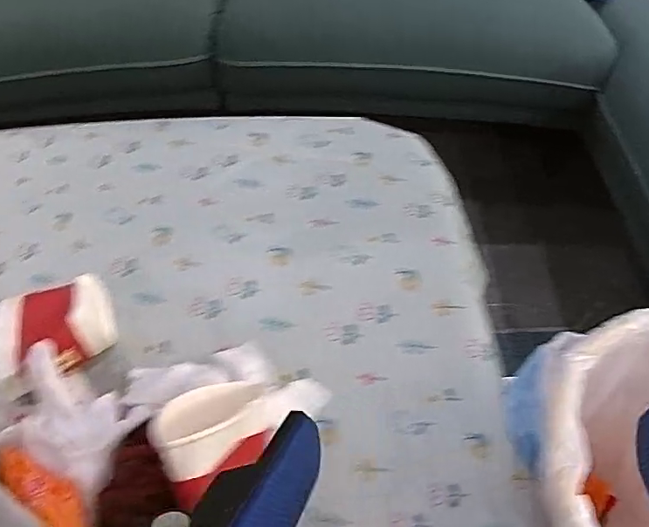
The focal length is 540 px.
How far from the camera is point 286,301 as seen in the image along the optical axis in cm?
38.0

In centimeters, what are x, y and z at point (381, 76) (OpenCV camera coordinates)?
(8.1, -30.1, 83.0)

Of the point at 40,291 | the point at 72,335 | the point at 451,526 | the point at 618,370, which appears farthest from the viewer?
the point at 618,370

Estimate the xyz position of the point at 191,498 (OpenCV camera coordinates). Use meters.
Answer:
(-0.064, 0.101, 0.219)

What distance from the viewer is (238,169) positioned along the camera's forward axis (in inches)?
18.07

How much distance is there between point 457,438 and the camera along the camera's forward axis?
0.321 metres

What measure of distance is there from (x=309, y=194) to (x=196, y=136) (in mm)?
130

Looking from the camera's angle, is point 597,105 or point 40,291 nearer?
point 40,291

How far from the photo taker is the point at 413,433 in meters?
0.324

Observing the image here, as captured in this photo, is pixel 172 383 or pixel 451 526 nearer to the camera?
pixel 451 526

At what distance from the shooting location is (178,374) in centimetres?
31.8

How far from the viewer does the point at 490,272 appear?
37.88 inches

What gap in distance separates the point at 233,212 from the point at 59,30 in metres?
0.601

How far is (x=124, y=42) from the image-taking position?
769mm

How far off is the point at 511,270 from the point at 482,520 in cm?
74.5

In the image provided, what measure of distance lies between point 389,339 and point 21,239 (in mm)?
315

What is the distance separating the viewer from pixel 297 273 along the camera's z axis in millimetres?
395

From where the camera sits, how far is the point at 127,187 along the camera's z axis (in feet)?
1.446

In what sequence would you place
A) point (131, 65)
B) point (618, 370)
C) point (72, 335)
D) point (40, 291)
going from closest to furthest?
point (72, 335) < point (40, 291) < point (618, 370) < point (131, 65)

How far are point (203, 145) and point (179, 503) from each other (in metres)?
0.332

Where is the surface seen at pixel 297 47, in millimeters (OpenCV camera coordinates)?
(-56, -330, 790)

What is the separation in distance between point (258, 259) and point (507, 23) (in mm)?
664

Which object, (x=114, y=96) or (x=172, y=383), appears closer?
(x=172, y=383)
